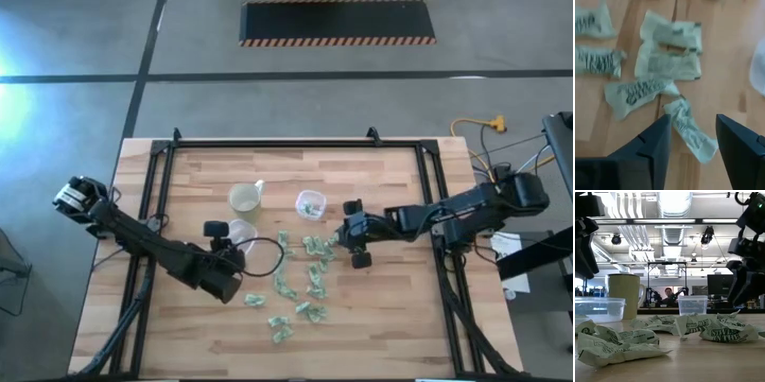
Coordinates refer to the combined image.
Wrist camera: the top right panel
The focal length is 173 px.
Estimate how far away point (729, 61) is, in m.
0.18
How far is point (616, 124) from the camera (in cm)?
13.0
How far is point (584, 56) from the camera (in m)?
0.13
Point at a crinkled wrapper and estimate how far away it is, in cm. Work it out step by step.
Location: (689, 126)
Opposite edges: (671, 102), (712, 157)
Apparent size = √((712 − 671)² + (157 − 102)²) = 69 px
Real size ≈ 5.4 cm
Distance = focal length × real size ÷ apparent size = 173 × 5.4 ÷ 69 = 13.5 cm
